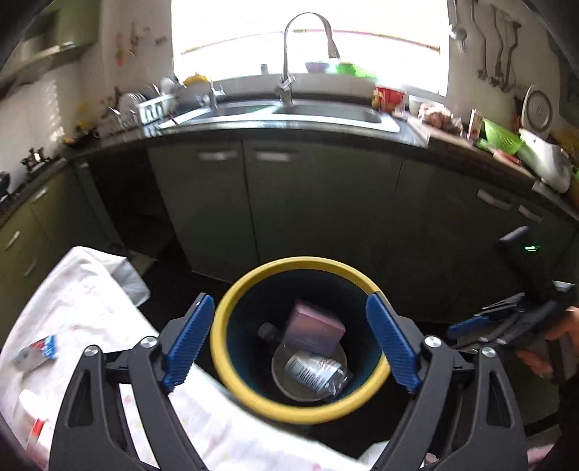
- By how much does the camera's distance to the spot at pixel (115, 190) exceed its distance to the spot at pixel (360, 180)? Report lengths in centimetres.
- 32.5 cm.
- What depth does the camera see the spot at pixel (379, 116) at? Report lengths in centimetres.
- 63.7 cm.
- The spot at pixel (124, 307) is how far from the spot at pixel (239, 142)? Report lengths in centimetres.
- 47.8 cm.
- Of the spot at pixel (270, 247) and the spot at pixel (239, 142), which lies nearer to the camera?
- The spot at pixel (239, 142).
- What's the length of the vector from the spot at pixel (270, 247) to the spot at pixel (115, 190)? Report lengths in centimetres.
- 83.4 cm.
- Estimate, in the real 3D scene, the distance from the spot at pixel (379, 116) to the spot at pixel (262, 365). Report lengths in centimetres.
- 79.0 cm.
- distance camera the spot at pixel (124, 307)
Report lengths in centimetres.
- 22.2 cm.
